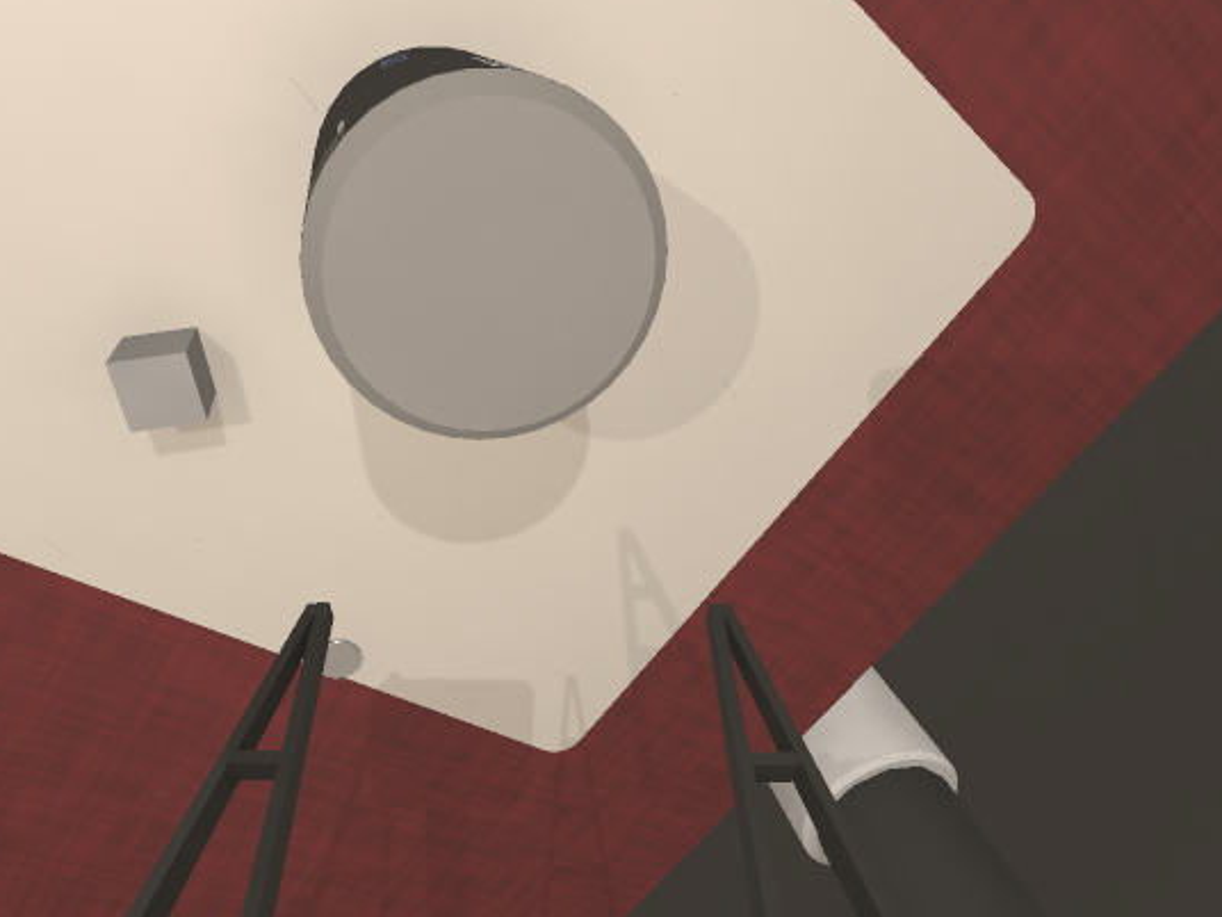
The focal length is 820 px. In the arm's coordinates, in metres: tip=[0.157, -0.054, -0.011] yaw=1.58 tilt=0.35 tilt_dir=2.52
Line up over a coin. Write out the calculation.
Coin: pixel (343, 658)
Spot straight below the gripper: (467, 438)
Offset right in the picture ≈ -0.042 m
Offset up in the picture ≈ -0.148 m
Picture right, in the arm's axes = (cos(yaw), sin(yaw)) = (cos(1.58), sin(1.58)) = (-0.009, 1.000)
Picture up, in the arm's axes = (-sin(yaw), cos(yaw)) = (-1.000, -0.009)
Move = offset right × picture right + offset up × picture up = -0.042 × (-0.009, 1.000) + (-0.148) × (-1.000, -0.009) = (0.148, -0.041) m
Goal = tip + move = (0.157, -0.054) + (0.148, -0.041) = (0.305, -0.095) m
Length of the move = √(0.148² + (-0.041)²) = 0.154 m
Lined up to begin with (within 0.02 m)? 0.154 ≥ 0.02, so no
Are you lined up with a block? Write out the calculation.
Block: pixel (163, 379)
Spot straight below the gripper: (467, 438)
Offset right in the picture ≈ -0.080 m
Offset up in the picture ≈ -0.013 m (measured in the arm's xy plane; from this camera angle, the point appears above the landing spot)
Picture right, in the arm's axes = (cos(yaw), sin(yaw)) = (cos(1.58), sin(1.58)) = (-0.009, 1.000)
Picture up, in the arm's axes = (-sin(yaw), cos(yaw)) = (-1.000, -0.009)
Move = offset right × picture right + offset up × picture up = -0.080 × (-0.009, 1.000) + (-0.013) × (-1.000, -0.009) = (0.014, -0.080) m
Goal = tip + move = (0.157, -0.054) + (0.014, -0.080) = (0.171, -0.134) m
Length of the move = √(0.014² + (-0.080)²) = 0.081 m
Lined up (within 0.02 m)? 0.081 ≥ 0.02, so no
